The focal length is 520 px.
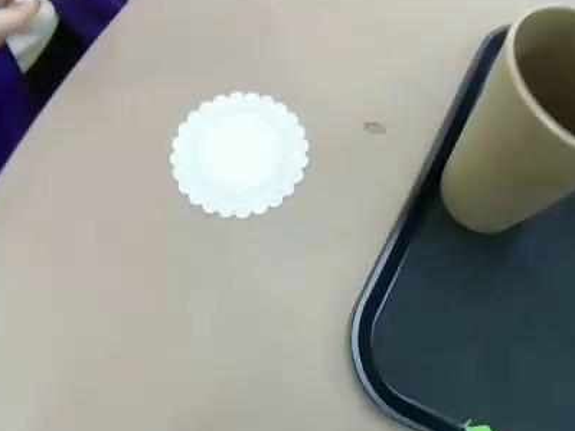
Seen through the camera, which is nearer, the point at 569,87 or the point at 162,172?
the point at 569,87

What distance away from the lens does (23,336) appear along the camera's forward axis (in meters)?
0.327

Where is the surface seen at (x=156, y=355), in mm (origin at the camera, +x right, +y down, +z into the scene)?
(-86, 89, 324)

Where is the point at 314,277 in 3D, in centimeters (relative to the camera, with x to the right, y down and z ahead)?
(1.8, 4.0, 33.9)

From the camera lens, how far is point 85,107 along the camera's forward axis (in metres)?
0.382

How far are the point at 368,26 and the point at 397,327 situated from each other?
240 millimetres

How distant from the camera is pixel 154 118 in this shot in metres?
0.377

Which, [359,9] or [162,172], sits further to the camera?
[359,9]

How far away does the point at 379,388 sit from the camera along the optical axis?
1.009 feet

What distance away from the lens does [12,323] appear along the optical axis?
33.0 centimetres

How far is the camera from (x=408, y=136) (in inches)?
14.63

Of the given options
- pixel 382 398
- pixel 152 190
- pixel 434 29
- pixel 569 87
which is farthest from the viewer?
pixel 434 29

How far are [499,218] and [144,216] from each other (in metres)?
0.236

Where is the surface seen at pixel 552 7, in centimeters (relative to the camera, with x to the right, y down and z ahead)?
(12.7, -10.5, 21.9)

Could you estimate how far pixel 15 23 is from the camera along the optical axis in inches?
12.91

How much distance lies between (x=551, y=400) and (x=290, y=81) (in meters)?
0.298

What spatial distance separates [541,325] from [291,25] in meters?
0.297

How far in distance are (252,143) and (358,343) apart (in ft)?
0.517

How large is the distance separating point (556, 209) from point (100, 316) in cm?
33.5

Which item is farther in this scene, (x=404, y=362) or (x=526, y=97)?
(x=404, y=362)

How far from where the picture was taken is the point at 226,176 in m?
0.361

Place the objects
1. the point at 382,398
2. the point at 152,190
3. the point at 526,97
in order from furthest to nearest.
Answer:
1. the point at 152,190
2. the point at 382,398
3. the point at 526,97

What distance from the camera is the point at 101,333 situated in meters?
0.328
